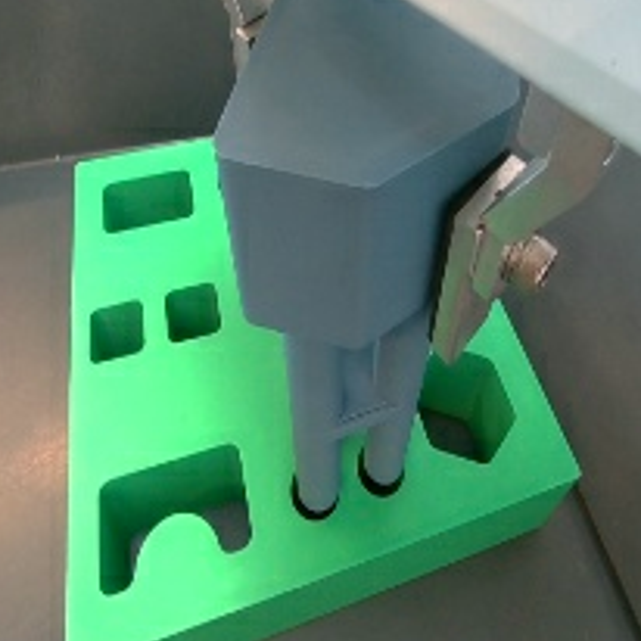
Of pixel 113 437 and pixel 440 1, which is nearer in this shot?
pixel 440 1

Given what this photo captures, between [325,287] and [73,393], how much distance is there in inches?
6.69

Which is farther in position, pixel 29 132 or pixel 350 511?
pixel 29 132

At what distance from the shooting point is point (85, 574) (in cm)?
19.9

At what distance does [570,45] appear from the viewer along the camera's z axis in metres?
0.07

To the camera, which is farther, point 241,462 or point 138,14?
point 138,14

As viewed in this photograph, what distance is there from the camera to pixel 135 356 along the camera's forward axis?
9.79 inches

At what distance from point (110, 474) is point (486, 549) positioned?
19.3cm

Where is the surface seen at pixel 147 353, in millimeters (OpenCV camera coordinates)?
(-88, 13, 250)

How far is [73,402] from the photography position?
23.5cm

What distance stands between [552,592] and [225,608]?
0.17 m

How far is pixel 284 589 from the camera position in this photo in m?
0.20

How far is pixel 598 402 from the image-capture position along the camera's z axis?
10.65 inches

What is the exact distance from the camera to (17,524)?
0.26 metres

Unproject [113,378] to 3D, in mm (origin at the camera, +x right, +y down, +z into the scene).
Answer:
(-102, 21, 242)

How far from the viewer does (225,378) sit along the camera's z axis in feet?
0.80

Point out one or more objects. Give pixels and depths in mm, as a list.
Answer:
- thin prongs (346, 427): 182 mm
- board (262, 567): 202 mm

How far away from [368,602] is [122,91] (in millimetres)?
330
